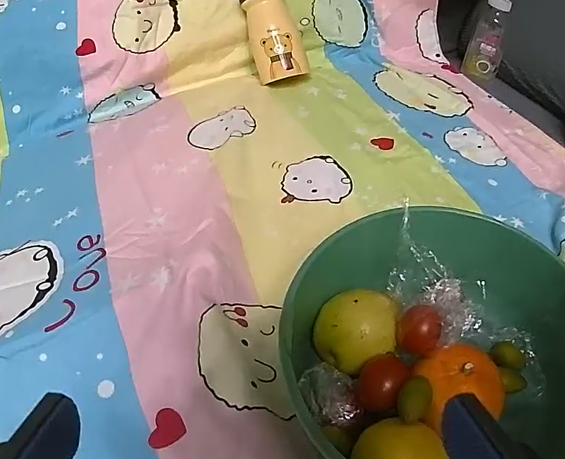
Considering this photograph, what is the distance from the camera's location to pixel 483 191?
17.26 inches

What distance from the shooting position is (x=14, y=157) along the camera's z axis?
18.55 inches

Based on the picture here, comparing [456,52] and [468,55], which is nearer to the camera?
[468,55]

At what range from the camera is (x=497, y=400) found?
21.6 centimetres

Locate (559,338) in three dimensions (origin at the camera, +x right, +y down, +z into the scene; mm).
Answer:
(196, 71, 254)

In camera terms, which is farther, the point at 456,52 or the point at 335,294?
the point at 456,52

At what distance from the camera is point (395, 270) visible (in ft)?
1.00

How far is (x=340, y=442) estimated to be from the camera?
8.79 inches

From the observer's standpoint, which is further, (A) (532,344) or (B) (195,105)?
(B) (195,105)

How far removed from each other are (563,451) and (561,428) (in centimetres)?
2.4

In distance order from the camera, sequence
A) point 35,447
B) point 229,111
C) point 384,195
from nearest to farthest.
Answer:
1. point 35,447
2. point 384,195
3. point 229,111

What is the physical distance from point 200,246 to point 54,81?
0.37 metres

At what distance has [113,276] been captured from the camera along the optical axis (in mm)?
315

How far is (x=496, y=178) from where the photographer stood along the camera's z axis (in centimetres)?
46.1

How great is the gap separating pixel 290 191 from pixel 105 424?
262 mm

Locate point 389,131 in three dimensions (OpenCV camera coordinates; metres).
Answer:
(0.128, -0.119, 0.505)

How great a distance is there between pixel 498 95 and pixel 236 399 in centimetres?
66.2

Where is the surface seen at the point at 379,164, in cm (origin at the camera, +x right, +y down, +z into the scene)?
(10.2, -6.9, 44.9)

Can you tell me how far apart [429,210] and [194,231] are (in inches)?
7.20

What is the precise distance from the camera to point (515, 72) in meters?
0.66

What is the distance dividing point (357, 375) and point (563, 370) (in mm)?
150

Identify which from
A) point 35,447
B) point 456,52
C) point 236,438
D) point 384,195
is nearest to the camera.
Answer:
point 35,447

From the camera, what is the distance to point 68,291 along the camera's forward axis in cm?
30.4
